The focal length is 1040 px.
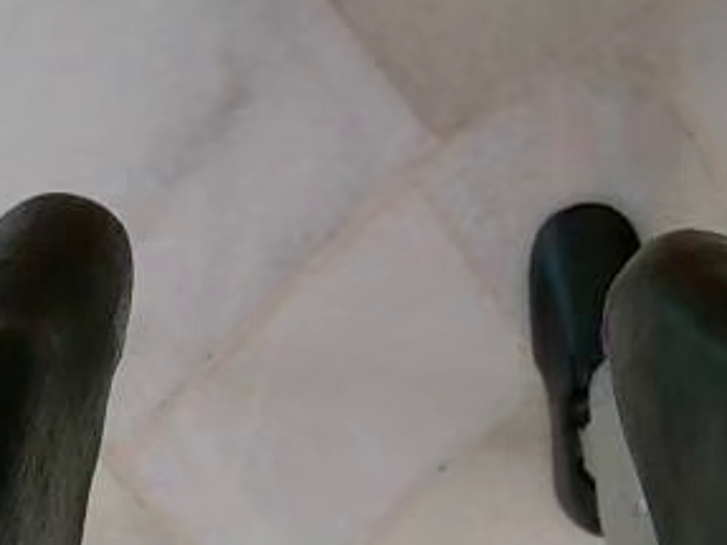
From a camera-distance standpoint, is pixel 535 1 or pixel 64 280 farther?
pixel 535 1

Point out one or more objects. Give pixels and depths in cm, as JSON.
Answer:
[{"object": "floor", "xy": [236, 130], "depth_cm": 65.9}]

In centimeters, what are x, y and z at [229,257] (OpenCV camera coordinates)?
(-8.8, -1.0, 66.3)

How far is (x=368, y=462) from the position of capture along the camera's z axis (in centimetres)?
66.6

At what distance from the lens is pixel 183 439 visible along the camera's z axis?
67.1 centimetres

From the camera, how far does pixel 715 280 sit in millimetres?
89

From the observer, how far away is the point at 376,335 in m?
0.66

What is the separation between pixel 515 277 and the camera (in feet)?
2.15

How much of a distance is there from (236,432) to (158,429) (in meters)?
0.05

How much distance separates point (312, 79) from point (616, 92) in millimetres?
189

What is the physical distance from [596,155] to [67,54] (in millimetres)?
346

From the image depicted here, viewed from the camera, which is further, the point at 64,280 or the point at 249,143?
the point at 249,143

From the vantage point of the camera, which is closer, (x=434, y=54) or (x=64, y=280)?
(x=64, y=280)

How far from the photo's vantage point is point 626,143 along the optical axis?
0.65 meters

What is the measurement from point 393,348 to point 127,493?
7.82 inches

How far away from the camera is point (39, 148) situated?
2.187ft

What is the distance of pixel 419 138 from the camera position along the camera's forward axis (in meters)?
0.65

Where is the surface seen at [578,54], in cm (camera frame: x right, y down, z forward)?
(13.2, -13.5, 64.7)
